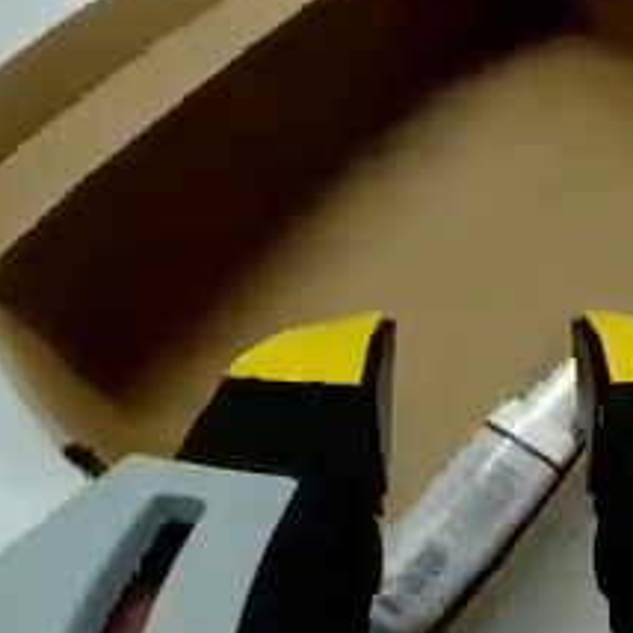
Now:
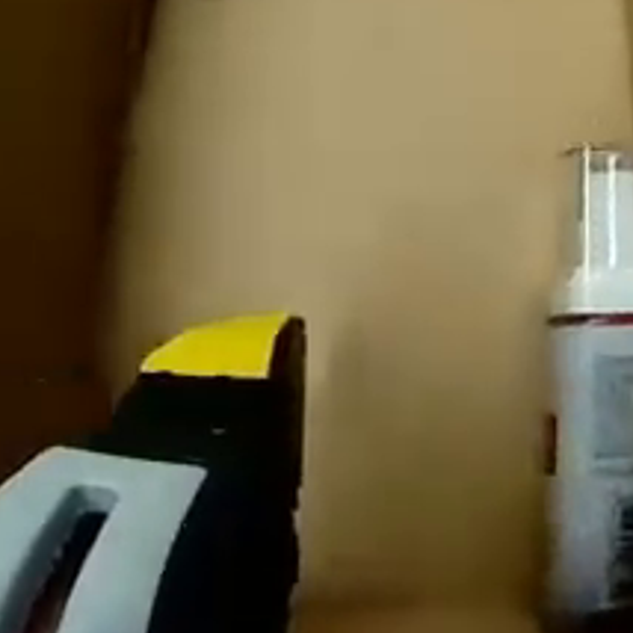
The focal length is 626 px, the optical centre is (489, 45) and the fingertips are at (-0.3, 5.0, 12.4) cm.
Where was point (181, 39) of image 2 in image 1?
[384, 171]
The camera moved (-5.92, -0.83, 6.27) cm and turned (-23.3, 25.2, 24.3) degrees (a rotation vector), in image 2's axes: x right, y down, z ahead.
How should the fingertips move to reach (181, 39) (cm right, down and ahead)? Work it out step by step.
Same point in image 1: (384, 171)
Lens distortion: too large to triangulate
Depth by eye: about 16.9 cm
Right of the camera: about -9.1 cm
Down from the camera: about -0.2 cm
From the fingertips = (right, down, depth) - fingertips = (-9.1, -0.2, 16.9) - (-0.3, 5.0, 12.4) = (-8.8, -5.2, 4.5) cm
Between the fingers? no
